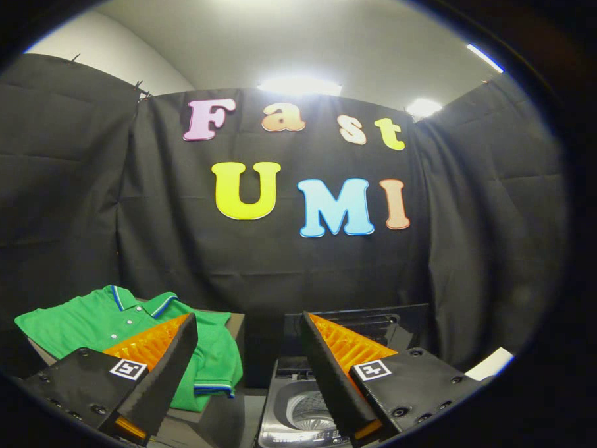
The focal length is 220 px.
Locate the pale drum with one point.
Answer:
(305,406)

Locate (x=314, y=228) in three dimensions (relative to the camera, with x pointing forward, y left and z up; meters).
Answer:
(0.999, -0.077, -0.026)

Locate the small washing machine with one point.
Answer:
[282, 433]

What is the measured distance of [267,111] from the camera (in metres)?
1.08

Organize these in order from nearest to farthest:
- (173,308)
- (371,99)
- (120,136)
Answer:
(173,308)
(120,136)
(371,99)

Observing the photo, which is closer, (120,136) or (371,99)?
(120,136)

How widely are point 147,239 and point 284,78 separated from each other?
2.89 metres

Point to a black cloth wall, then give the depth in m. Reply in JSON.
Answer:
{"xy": [249, 262], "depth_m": 0.932}

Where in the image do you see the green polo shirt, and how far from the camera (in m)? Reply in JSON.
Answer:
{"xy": [92, 325], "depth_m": 0.190}

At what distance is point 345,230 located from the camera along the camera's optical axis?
1013 mm

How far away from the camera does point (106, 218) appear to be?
662 millimetres

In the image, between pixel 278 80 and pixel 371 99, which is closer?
pixel 278 80

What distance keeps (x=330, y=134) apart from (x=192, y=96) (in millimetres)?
864

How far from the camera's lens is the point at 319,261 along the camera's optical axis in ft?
3.20

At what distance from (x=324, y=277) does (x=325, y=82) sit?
2.90 metres

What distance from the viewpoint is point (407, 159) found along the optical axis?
118.5 cm

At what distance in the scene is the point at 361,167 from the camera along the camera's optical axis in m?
1.10

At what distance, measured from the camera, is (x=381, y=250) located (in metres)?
1.04

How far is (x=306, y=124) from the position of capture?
1106 millimetres

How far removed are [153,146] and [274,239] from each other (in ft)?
2.69

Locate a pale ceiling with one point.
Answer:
(289, 38)

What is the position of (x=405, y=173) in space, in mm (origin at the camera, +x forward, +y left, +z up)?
(1156, -660, 343)

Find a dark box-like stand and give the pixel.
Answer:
(213,420)
